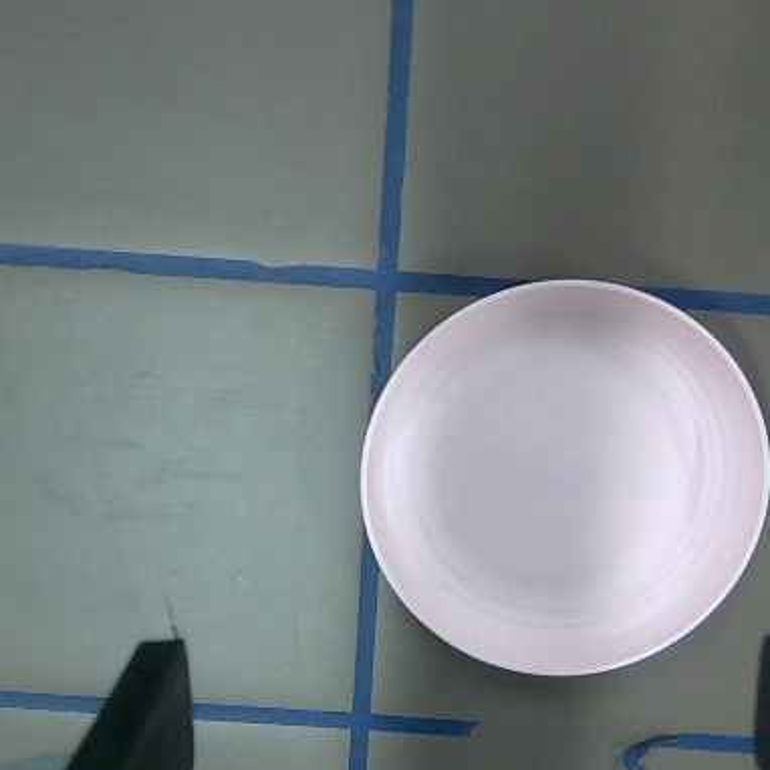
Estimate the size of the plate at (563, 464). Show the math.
Physical size ≈ 19.2 cm
Edge pixels: (361, 477), (768, 477)
Apparent size = 768 - 361 = 407 px
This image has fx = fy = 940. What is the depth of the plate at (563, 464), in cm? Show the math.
Depth = focal length × physical size / apparent size = 940 × 19.2 / 407 = 44.3 cm
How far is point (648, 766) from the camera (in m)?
0.512
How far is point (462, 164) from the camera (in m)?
0.430
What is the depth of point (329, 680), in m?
0.496
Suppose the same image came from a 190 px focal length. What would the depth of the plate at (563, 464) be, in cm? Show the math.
Depth = focal length × physical size / apparent size = 190 × 19.2 / 407 = 9.0 cm
